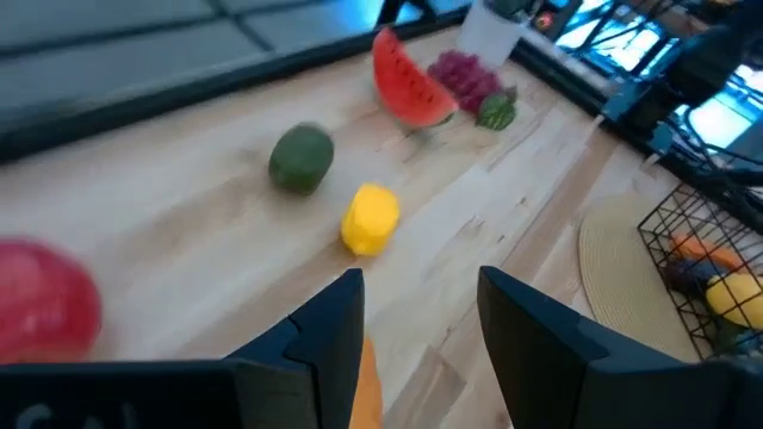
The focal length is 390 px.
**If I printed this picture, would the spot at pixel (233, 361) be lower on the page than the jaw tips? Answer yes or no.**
yes

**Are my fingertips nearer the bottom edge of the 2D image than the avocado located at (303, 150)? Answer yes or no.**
yes

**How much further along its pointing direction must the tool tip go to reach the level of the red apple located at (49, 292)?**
7.0 cm

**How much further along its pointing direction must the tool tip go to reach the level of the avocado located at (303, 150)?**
23.9 cm

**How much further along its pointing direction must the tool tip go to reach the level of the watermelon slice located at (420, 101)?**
36.6 cm

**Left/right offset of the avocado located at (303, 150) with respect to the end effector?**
left by 8.2 cm

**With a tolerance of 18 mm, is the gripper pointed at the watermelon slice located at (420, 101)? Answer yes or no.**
no

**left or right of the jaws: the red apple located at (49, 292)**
left

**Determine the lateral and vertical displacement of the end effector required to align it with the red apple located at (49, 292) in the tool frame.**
left by 17.9 cm and down by 4.5 cm

